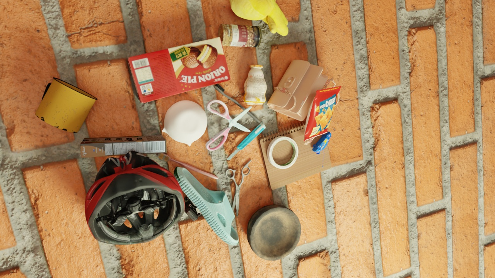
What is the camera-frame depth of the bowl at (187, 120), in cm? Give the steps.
Edges: (165, 113), (206, 129)
Physical size parallel to the image plane ≈ 11.3 cm
Apparent size = √((206 - 165)² + (129 - 113)²) = 44 px
Focal length ≈ 350 px
Distance = focal length · physical size / apparent size = 350 · 11.3 / 44 = 89.9 cm
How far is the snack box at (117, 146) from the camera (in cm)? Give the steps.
Edges: (80, 148), (166, 144)
Physical size parallel to the image plane ≈ 20.7 cm
Apparent size = √((166 - 80)² + (148 - 144)²) = 86 px
Distance = focal length · physical size / apparent size = 350 · 20.7 / 86 = 84.2 cm
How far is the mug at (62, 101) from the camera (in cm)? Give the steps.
Edges: (42, 96), (86, 117)
Physical size parallel to the image plane ≈ 11.1 cm
Apparent size = √((86 - 42)² + (117 - 96)²) = 49 px
Distance = focal length · physical size / apparent size = 350 · 11.1 / 49 = 79.3 cm
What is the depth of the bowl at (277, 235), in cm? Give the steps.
Edges: (273, 204), (273, 260)
Physical size parallel to the image plane ≈ 16.5 cm
Apparent size = 260 - 204 = 56 px
Distance = focal length · physical size / apparent size = 350 · 16.5 / 56 = 103.1 cm
